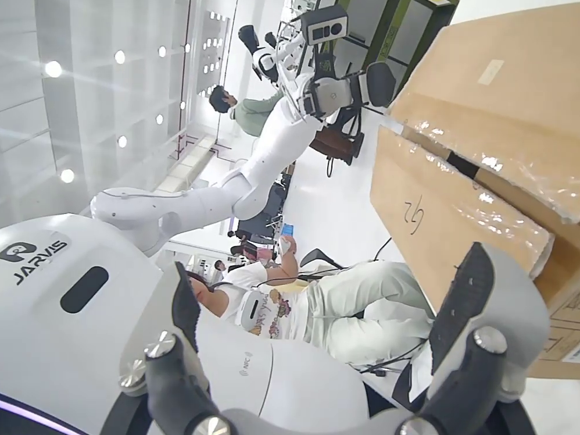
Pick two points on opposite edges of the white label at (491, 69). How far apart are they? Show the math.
Physical size ≈ 2.2 cm
Edges: (482, 84), (499, 60)
Size in the image = √((499 − 482)² + (84 − 60)²) = 29 px
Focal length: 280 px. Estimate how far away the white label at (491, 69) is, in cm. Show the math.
Depth = focal length × physical size ÷ size in the image = 280 × 2.2 ÷ 29 = 21.2 cm
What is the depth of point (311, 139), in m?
0.607
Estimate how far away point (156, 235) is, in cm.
55.6
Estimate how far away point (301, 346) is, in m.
0.494
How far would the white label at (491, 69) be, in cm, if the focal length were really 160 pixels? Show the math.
Depth = focal length × physical size ÷ size in the image = 160 × 2.2 ÷ 29 = 12.1 cm
